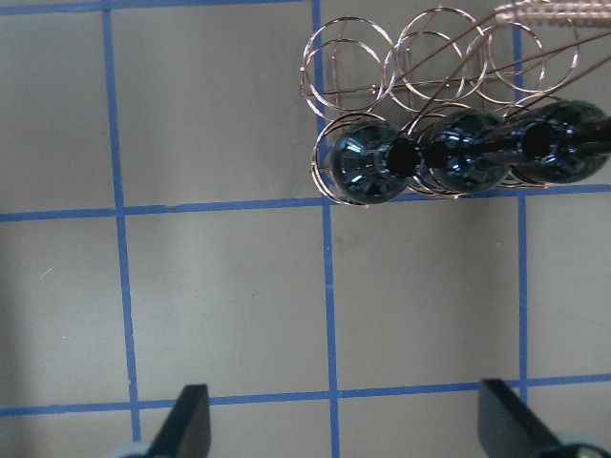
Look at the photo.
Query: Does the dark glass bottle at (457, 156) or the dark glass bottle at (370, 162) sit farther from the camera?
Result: The dark glass bottle at (457, 156)
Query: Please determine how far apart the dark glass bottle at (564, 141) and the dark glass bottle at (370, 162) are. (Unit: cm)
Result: ~18.2 centimeters
